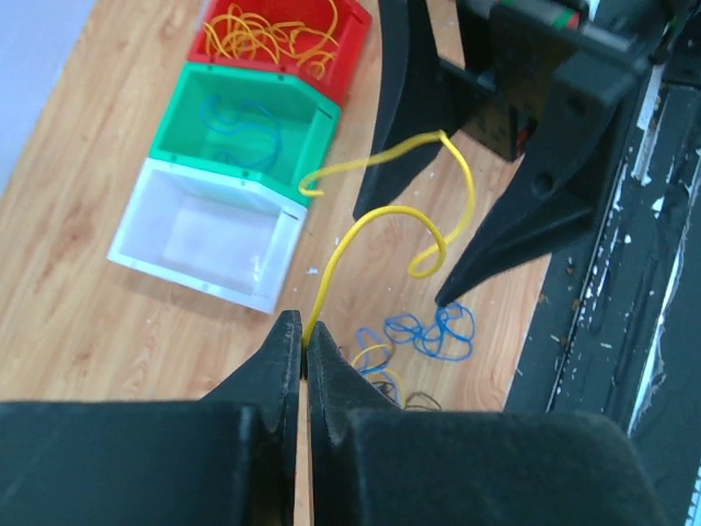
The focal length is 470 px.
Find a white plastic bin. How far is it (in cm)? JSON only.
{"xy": [209, 230], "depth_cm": 56.6}
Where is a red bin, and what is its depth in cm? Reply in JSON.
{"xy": [347, 46], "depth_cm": 52.9}
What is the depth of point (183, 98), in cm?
53.4
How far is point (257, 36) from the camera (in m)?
0.578
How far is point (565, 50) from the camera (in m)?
0.156
